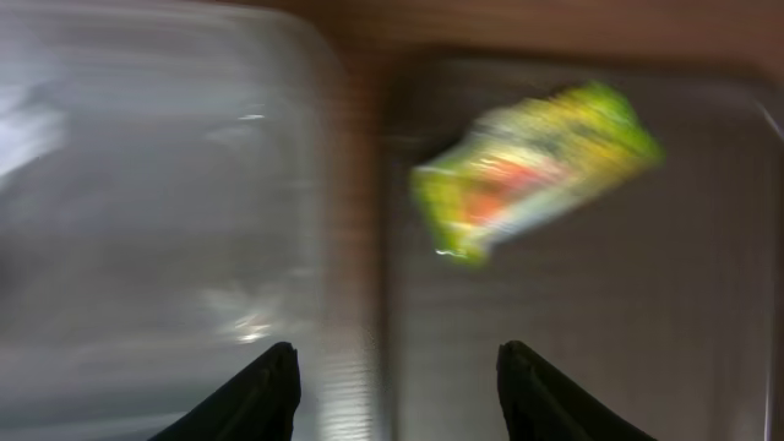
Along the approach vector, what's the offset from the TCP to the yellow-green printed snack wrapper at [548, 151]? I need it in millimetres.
157 millimetres.

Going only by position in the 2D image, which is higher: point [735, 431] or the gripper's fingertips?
The gripper's fingertips.

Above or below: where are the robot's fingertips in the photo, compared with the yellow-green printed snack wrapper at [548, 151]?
Below.

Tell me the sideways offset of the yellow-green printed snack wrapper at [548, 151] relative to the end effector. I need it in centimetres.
Right by 9.0 centimetres.

